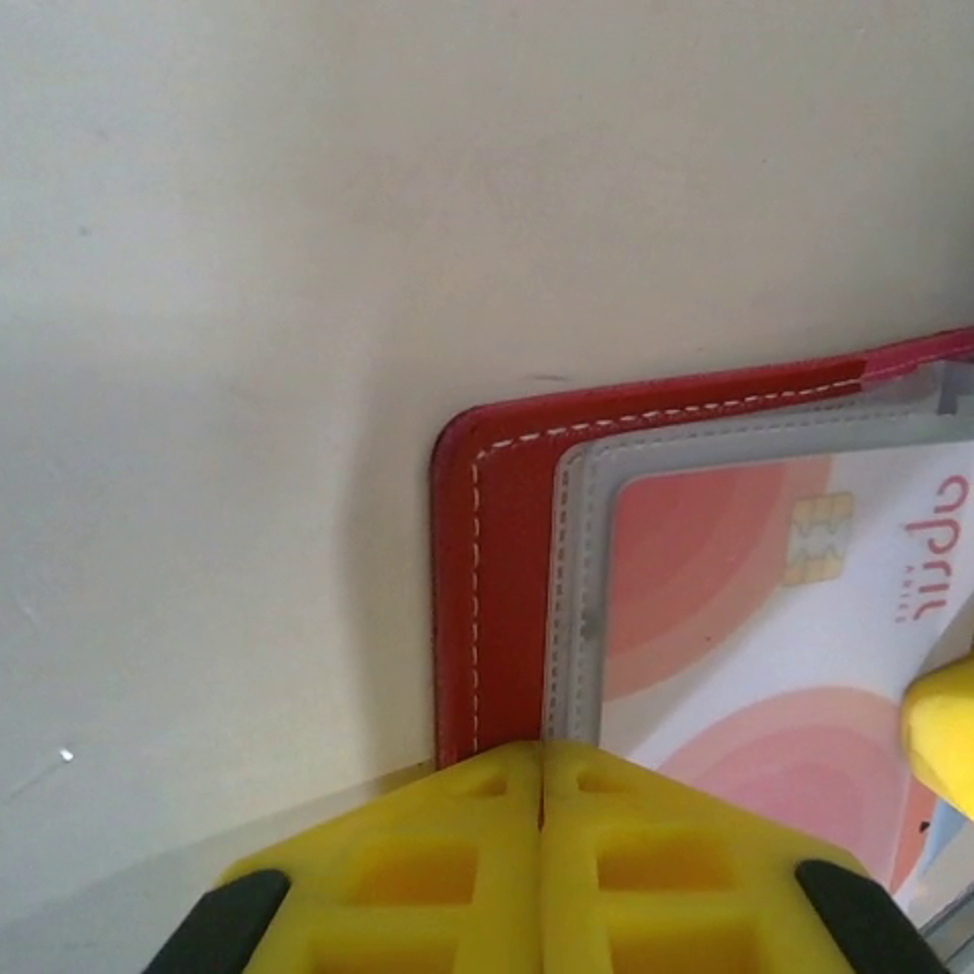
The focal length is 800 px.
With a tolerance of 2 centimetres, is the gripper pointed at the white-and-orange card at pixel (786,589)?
No.

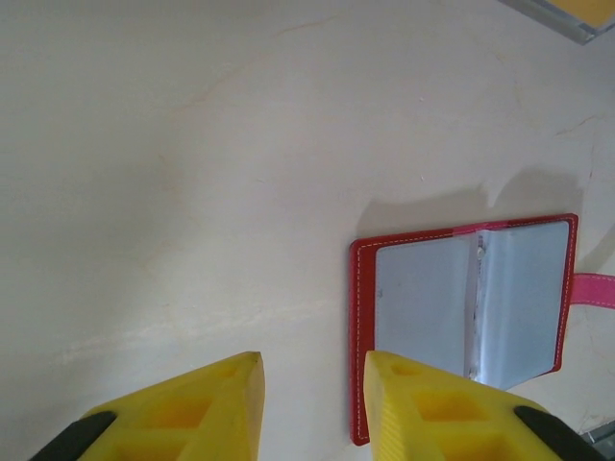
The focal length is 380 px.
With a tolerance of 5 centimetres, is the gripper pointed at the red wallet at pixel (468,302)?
No.

